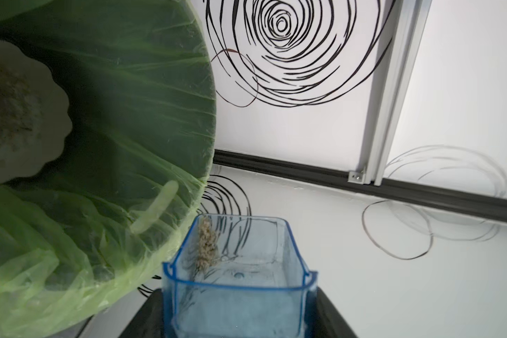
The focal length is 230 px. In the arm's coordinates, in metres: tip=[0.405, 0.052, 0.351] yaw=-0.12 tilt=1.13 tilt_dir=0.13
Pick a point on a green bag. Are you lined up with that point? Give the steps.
Green bag: at (27, 253)
Where the gripper would land if lowered vertically: (49, 221)
Offset right in the image ≈ -0.027 m
Offset up in the image ≈ 0.004 m
Image right, in the arm's axes = (cos(yaw), sin(yaw)) = (cos(-0.12), sin(-0.12)) = (0.993, -0.120)
Image up, in the arm's axes = (-sin(yaw), cos(yaw)) = (0.120, 0.993)
Move = offset right × image right + offset up × image up = -0.027 × (0.993, -0.120) + 0.004 × (0.120, 0.993) = (-0.026, 0.007) m
Target = tip + move = (0.405, 0.052) + (-0.026, 0.007) = (0.379, 0.059) m
Distance to move = √((-0.026)² + 0.007²) = 0.027 m
Lined up (within 0.02 m)? 0.027 ≥ 0.02, so no
